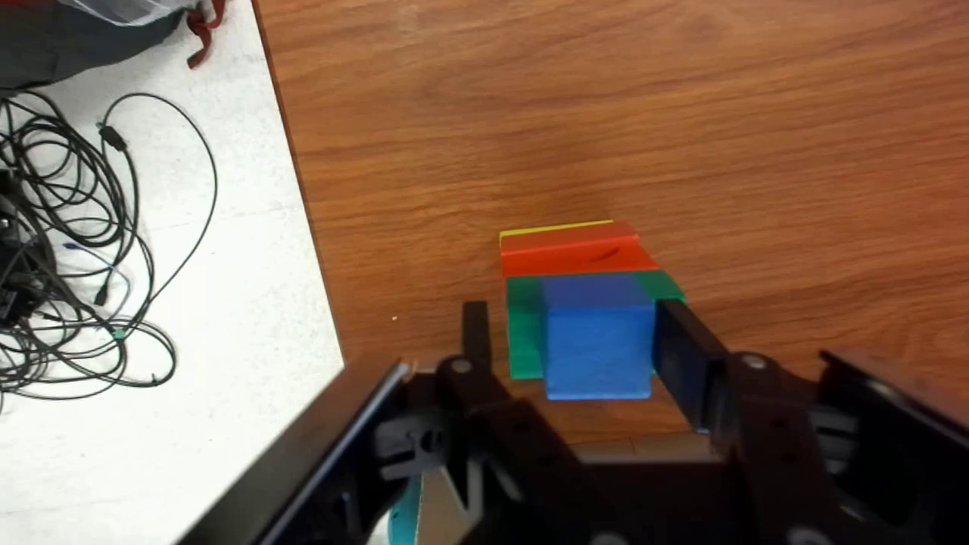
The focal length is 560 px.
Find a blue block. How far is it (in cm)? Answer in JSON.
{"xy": [600, 309], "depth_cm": 16.5}
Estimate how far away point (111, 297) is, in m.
1.15
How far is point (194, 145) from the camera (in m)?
1.05
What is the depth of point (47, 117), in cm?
103.1
